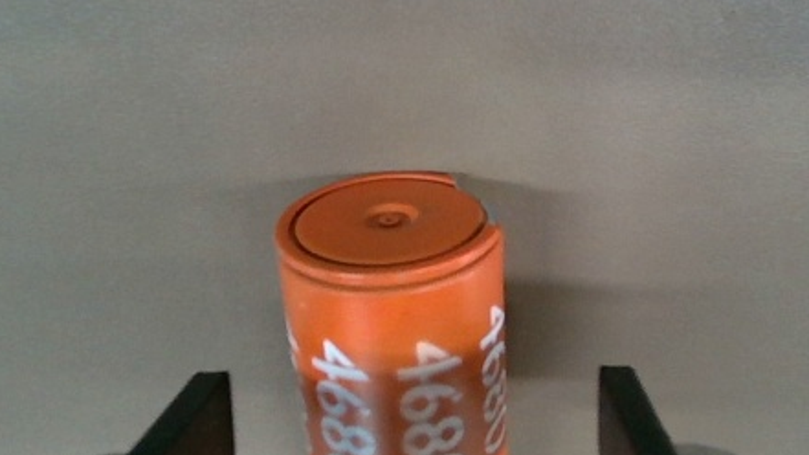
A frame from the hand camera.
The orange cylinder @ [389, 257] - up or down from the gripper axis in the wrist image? up
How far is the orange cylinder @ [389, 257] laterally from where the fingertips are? 0.1 in to the left
